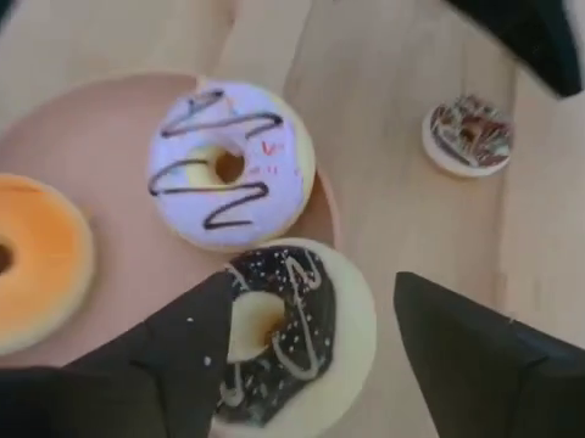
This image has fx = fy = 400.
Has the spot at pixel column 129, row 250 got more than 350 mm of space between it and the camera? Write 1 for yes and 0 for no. 0
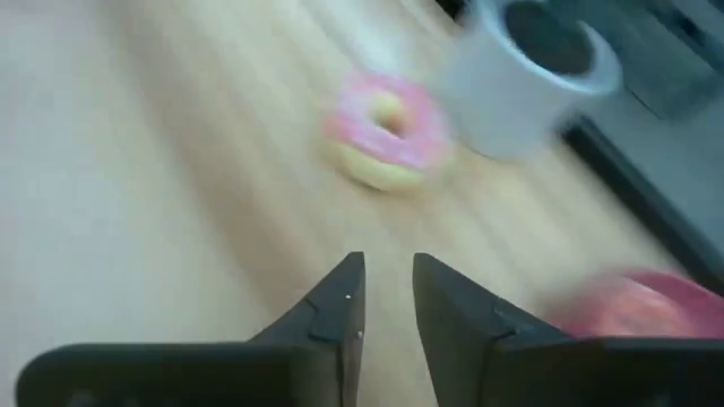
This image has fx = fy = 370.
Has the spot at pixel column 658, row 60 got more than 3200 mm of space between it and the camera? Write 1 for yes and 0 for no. 0
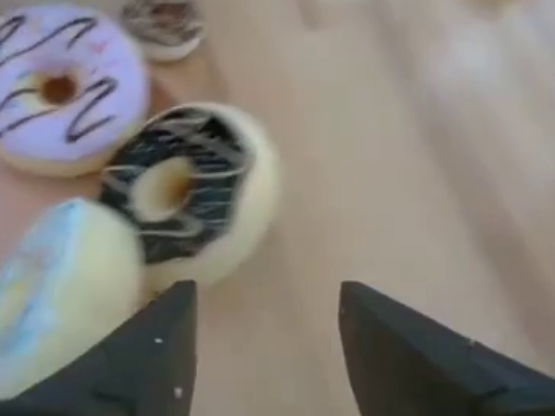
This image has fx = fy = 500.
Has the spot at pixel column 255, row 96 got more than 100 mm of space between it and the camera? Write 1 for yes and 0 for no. 1
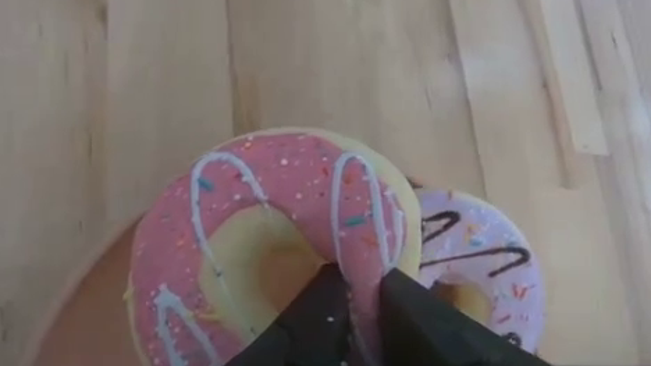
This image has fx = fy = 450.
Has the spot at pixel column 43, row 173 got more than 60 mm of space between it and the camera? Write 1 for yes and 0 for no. 1
